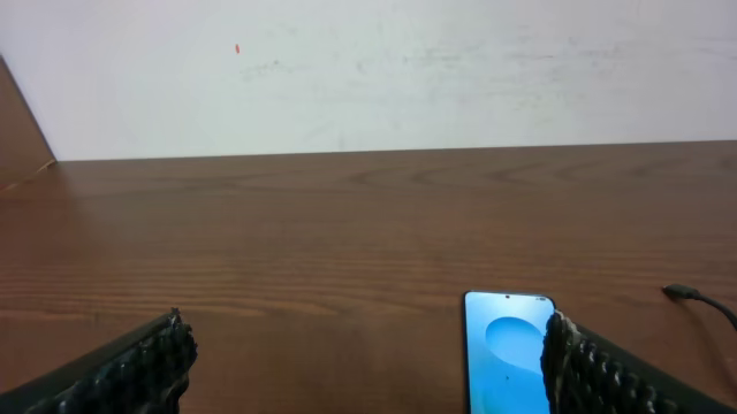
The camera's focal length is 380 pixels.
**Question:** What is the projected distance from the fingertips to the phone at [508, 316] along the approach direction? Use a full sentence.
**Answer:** The fingertips would draw even with the phone at [508, 316] after a forward move of 6.4in.

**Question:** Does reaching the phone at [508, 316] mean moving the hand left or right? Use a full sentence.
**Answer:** To bring the tool in line with the phone at [508, 316], nudge it right.

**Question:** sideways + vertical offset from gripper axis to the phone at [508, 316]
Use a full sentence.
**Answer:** In the tool frame, pointing the fingers straight at the phone at [508, 316] calls for a shift of 4.4in to the right and 5.5in down.

